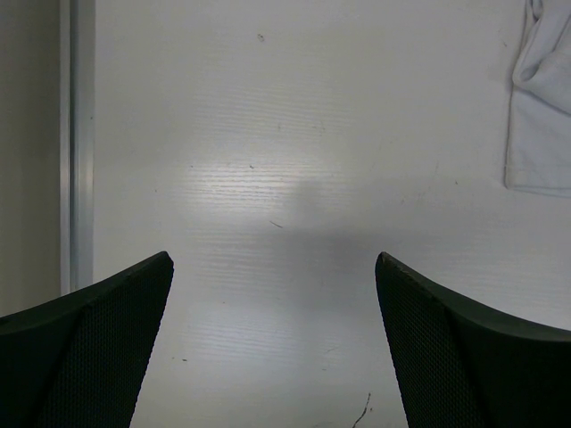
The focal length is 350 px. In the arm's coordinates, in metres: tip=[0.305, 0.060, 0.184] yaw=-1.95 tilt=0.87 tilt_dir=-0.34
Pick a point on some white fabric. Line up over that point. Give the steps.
White fabric: at (538, 167)
Spot straight below the gripper: (288, 232)
Gap right in the image ≈ 0.222 m
Gap up in the image ≈ 0.062 m
Image right, in the arm's axes = (cos(yaw), sin(yaw)) = (cos(-1.95), sin(-1.95)) = (-0.370, -0.929)
Image up, in the arm's axes = (-sin(yaw), cos(yaw)) = (0.929, -0.370)
Move = gap right × image right + gap up × image up = 0.222 × (-0.370, -0.929) + 0.062 × (0.929, -0.370) = (-0.025, -0.229) m
Goal = tip + move = (0.305, 0.060) + (-0.025, -0.229) = (0.280, -0.169) m
Length of the move = √((-0.025)² + (-0.229)²) = 0.230 m
Lined up before the move (within 0.02 m)? 0.230 ≥ 0.02, so no
